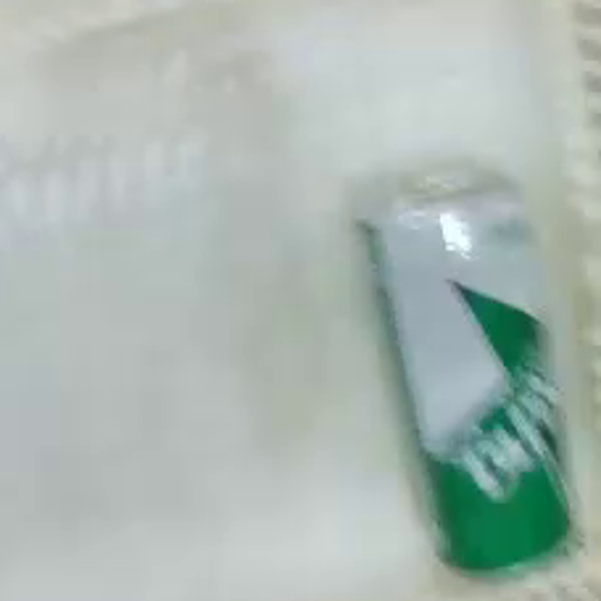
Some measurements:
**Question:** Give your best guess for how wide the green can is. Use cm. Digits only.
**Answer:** 5.3

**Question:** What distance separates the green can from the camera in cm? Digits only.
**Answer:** 30.9

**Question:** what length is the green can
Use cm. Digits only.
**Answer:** 14.4

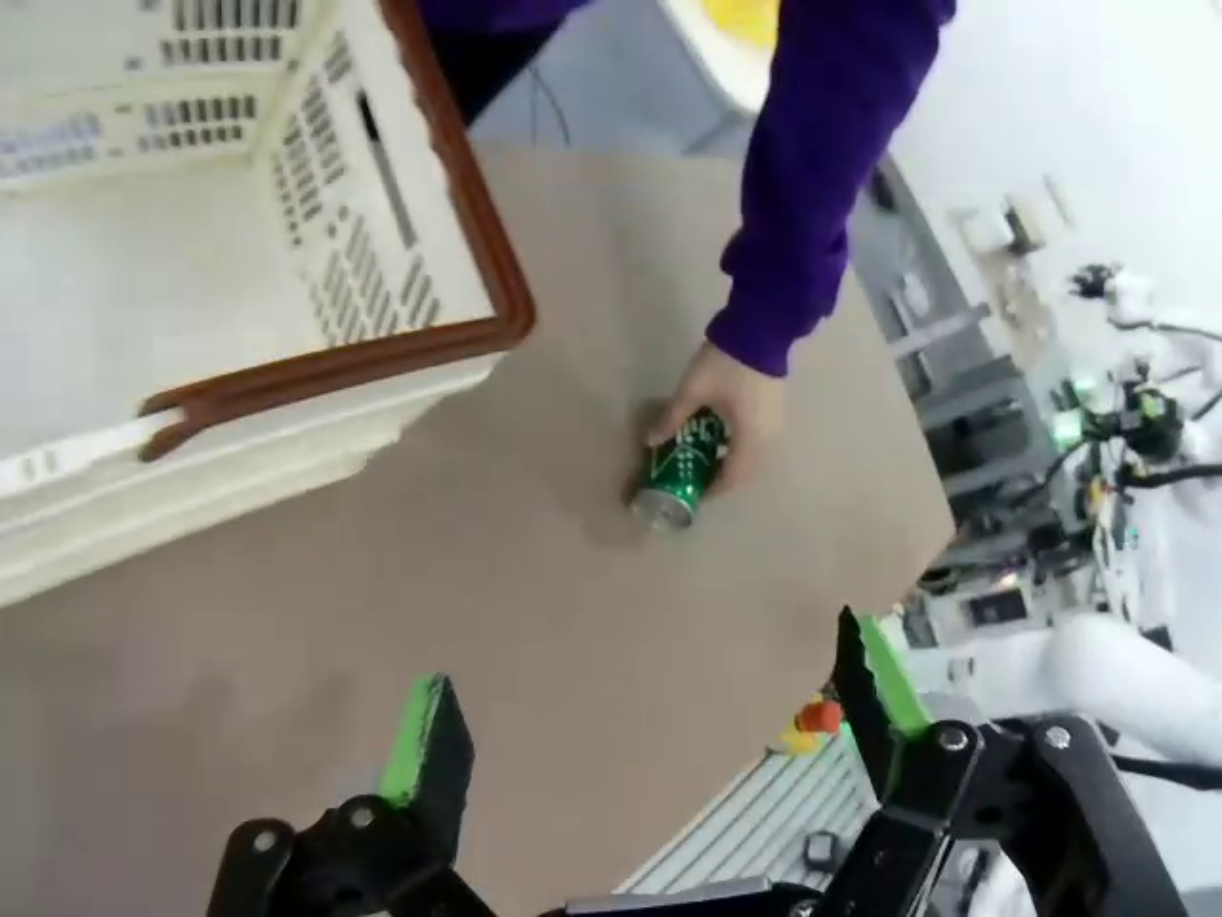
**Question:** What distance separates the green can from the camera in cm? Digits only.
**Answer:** 51.6

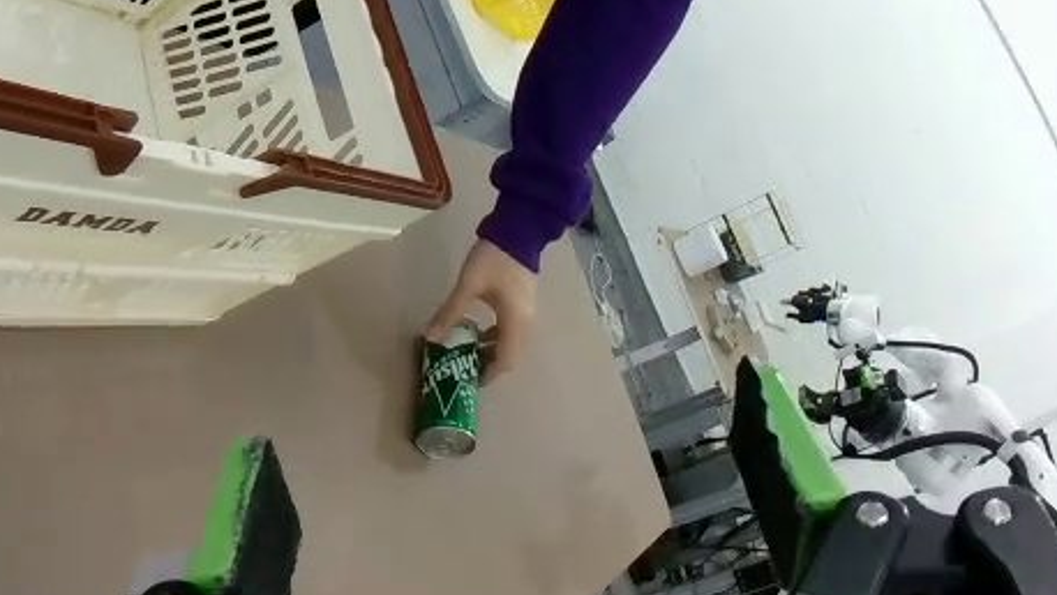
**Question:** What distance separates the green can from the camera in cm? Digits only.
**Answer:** 67.2

